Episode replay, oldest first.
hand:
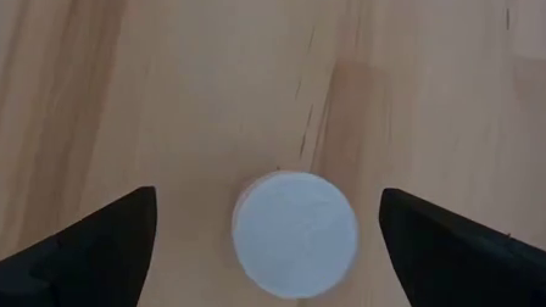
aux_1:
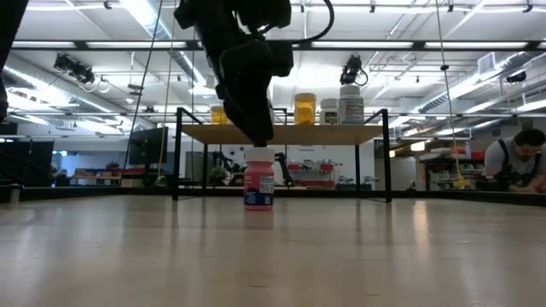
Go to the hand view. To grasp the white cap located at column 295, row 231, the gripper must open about 38 millimetres.
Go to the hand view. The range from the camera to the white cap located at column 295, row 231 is 119 millimetres.
